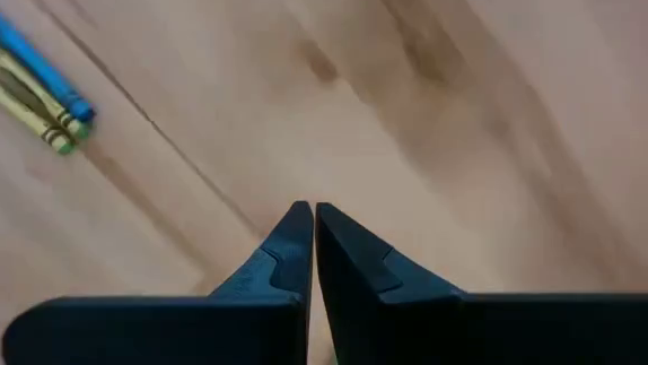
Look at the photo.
forward TCP travel left to the yellow-green crayon seen at <52, 133>: 94 millimeters
the yellow-green crayon seen at <52, 133> left/right of gripper: left
